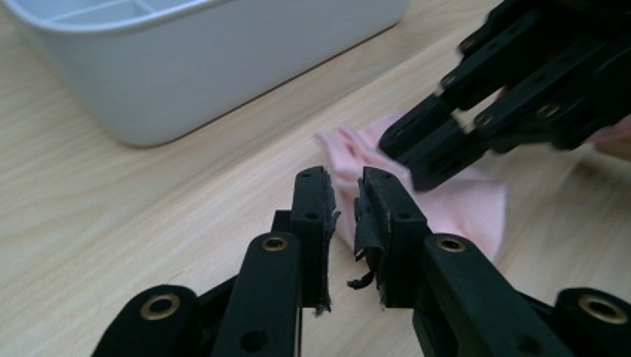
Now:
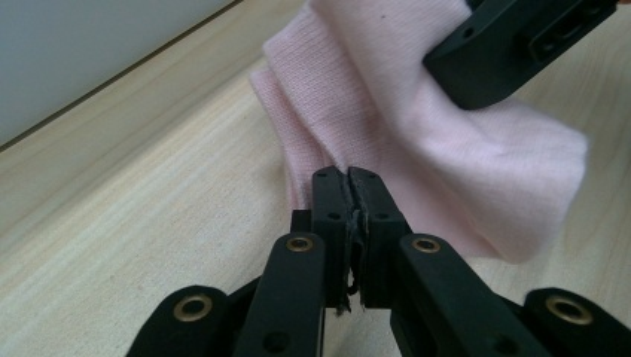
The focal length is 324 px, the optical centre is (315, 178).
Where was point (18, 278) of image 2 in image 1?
[196, 206]
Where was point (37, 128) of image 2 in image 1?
[203, 126]
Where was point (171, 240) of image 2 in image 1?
[282, 198]
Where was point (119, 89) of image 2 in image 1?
[250, 109]
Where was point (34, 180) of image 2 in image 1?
[202, 155]
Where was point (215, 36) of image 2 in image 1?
[311, 81]
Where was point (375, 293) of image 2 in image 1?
on the gripper
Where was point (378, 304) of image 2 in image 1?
on the gripper
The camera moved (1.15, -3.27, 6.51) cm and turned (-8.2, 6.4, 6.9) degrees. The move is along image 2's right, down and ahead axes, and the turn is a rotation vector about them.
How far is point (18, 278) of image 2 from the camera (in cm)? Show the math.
In image 1: (196, 206)
Lens distortion: small
With the camera's turn undone = (196, 206) rotated by (8.2, -6.4, -6.9) degrees = (155, 177)
Disparity in x = 155 - 18 = 137 px
Pixels from centre = 155 - 315 = -160 px
Depth = (focal length × move right - pixels from centre × move ahead) / disparity = (324 × 1.15 - (-160) × 6.51) / 137 = (372.6 - (-1041.6)) / 137 = 1414.2 / 137 = 10.3 cm
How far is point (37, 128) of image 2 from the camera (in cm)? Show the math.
In image 1: (203, 126)
Lens distortion: small
With the camera's turn undone = (203, 126) rotated by (8.2, -6.4, -6.9) degrees = (147, 91)
Disparity in x = 147 - 37 = 110 px
Pixels from centre = 147 - 315 = -168 px
Depth = (focal length × move right - pixels from centre × move ahead) / disparity = (324 × 1.15 - (-168) × 6.51) / 110 = (372.6 - (-1093.68)) / 110 = 1466.28 / 110 = 13.3 cm
